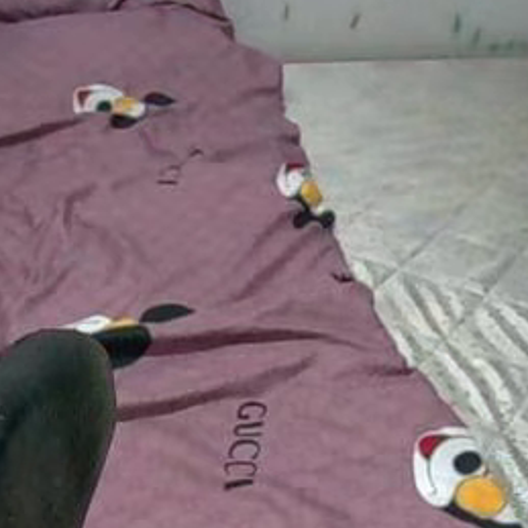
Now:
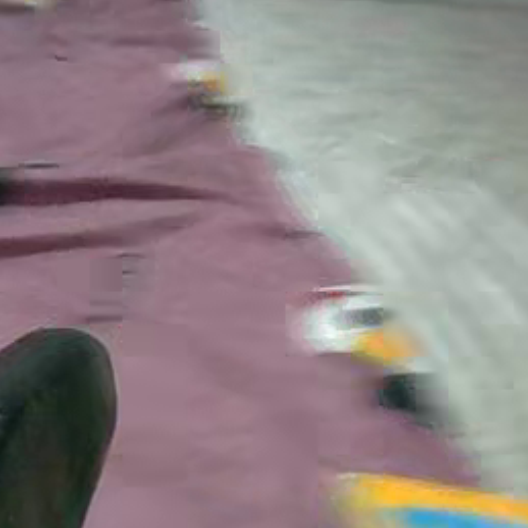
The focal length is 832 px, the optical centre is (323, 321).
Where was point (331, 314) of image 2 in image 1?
[429, 463]
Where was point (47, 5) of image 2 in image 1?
[151, 117]
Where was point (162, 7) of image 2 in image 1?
[251, 105]
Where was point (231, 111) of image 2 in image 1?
[324, 221]
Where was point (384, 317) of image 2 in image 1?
[475, 461]
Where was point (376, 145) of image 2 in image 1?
[460, 248]
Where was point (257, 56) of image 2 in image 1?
[343, 145]
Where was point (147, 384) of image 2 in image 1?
out of view
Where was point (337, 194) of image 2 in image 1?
[427, 311]
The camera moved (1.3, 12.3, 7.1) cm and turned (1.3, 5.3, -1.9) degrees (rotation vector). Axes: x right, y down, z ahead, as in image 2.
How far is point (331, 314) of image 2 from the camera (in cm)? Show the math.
Match in image 1: (429, 463)
Lens distortion: small
Corrected for the turn = (429, 463) rotated by (-1.3, -5.3, 1.9) degrees = (347, 484)
Shift in y = 484 - 314 = 170 px
Pixels from centre = 484 - 321 = 163 px
Depth = (focal length * move down - pixels from centre * move ahead) / shift = (832 * 12.3 - 163 * 7.1) / 170 = (10233.6 - 1157.3) / 170 = 9076.3 / 170 = 53.4 cm
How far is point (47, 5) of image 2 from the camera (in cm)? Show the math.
Match in image 1: (151, 117)
Lens distortion: small
Corrected for the turn = (151, 117) rotated by (-1.3, -5.3, 1.9) degrees = (77, 125)
Shift in y = 125 - 5 = 120 px
Pixels from centre = 125 - 321 = -196 px
Depth = (focal length * move down - pixels from centre * move ahead) / shift = (832 * 12.3 - (-196) * 7.1) / 120 = (10233.6 - (-1391.6)) / 120 = 11625.2 / 120 = 96.9 cm
